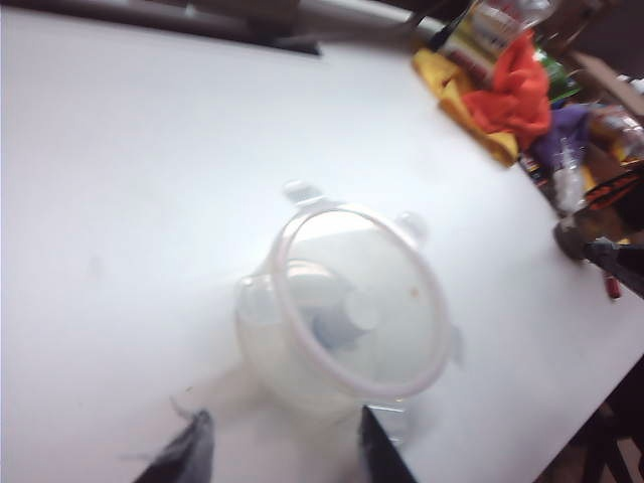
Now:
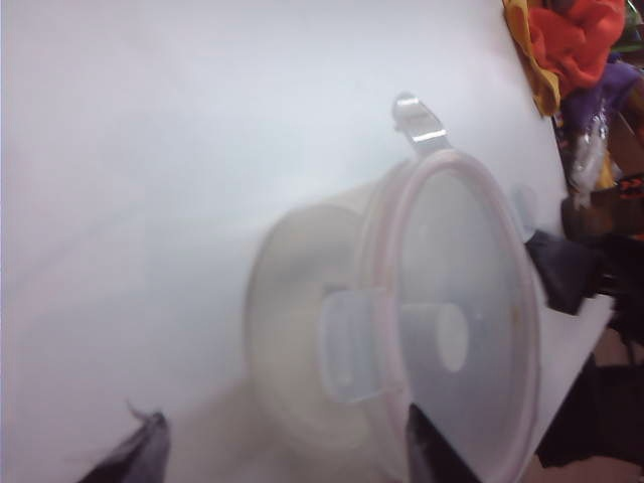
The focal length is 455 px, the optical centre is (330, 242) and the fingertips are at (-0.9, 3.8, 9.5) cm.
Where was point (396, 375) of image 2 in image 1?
[288, 312]
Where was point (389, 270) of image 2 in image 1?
[279, 266]
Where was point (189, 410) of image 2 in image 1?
[202, 383]
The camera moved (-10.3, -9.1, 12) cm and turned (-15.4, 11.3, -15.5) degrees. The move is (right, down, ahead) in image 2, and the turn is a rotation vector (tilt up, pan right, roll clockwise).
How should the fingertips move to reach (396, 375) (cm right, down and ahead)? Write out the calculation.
Match in image 1: (288, 312)
Lens distortion: small
Corrected for the turn = (288, 312) rotated by (15.4, -11.3, 15.5) degrees = (194, 163)
Parallax in y = 163 - 375 = -212 px
Pixels from centre = 163 - 242 = -79 px
Depth = (focal length * move down - pixels from centre * move ahead) / parallax = (455 * (-9.1) - (-79) * 12) / (-212) = (-4140.5 - (-948)) / (-212) = -3192.5 / (-212) = 15.1 cm
Right of the camera = (x - centre x) * depth / focal length = (396 - 330) * 15.1 / 455 = 2.2 cm
Down from the camera = (y - centre y) * depth / focal length = (375 - 242) * 15.1 / 455 = 4.4 cm
Offset = (right, down, depth) - fingertips = (2.2, 4.4, 15.1) - (-0.9, 3.8, 9.5) = (3.1, 0.6, 5.6) cm
Between the fingers? no
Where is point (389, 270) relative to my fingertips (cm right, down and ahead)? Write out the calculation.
Match in image 1: (279, 266)
Lens distortion: small
Corrected for the turn = (279, 266) rotated by (15.4, -11.3, 15.5) degrees = (195, 113)
Parallax in x = 195 - 389 = -194 px
Pixels from centre = 195 - 330 = -135 px
Depth = (focal length * move right - pixels from centre * move ahead) / parallax = (455 * (-10.3) - (-135) * 12) / (-194) = (-4686.5 - (-1620)) / (-194) = -3066.5 / (-194) = 15.8 cm
Right of the camera = (x - centre x) * depth / focal length = (389 - 330) * 15.8 / 455 = 2.0 cm
Down from the camera = (y - centre y) * depth / focal length = (270 - 242) * 15.8 / 455 = 1.0 cm
Offset = (right, down, depth) - fingertips = (2.0, 1.0, 15.8) - (-0.9, 3.8, 9.5) = (2.9, -2.8, 6.3) cm
Between the fingers? no
